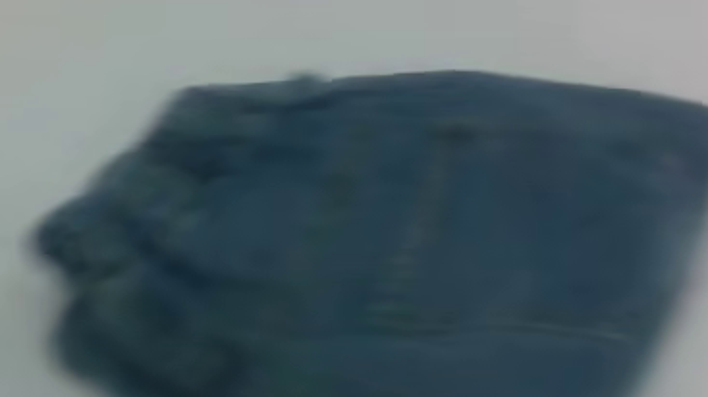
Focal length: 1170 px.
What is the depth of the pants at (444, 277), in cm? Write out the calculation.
True span: about 25.6 cm
Edge pixels: (144, 138), (644, 371)
Span in pixels = sqrt((644 - 144)^2 + (371 - 138)^2) = 552 px
Depth = focal length * true span / span in pixels = 1170 * 25.6 / 552 = 54.3 cm
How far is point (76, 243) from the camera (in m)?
0.533
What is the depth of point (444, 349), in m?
0.484
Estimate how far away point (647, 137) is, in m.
0.544
